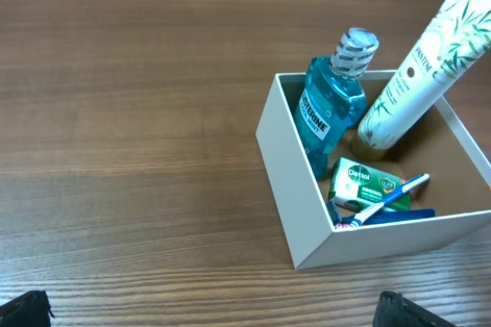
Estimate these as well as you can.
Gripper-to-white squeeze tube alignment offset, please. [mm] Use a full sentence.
For a straight-on approach to the white squeeze tube, shift the end effector 221 mm right and 72 mm up.
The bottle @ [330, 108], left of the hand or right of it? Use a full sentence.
The side of the gripper that the bottle @ [330, 108] is on is the right.
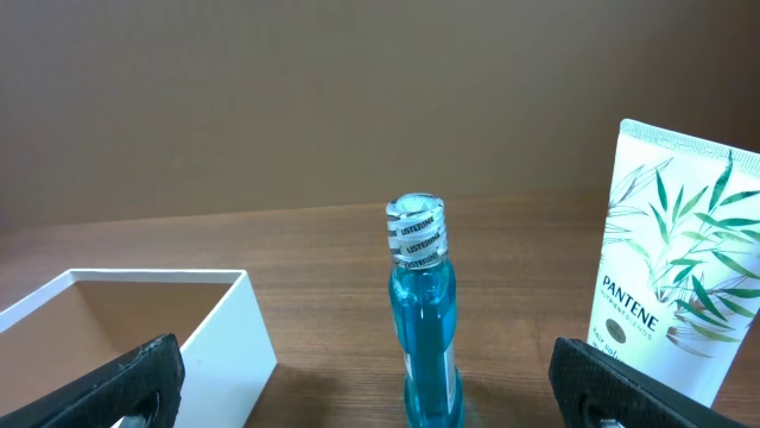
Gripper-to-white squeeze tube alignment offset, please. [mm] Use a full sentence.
For a straight-on approach to the white squeeze tube, shift the end effector 111 mm right and 21 mm up.
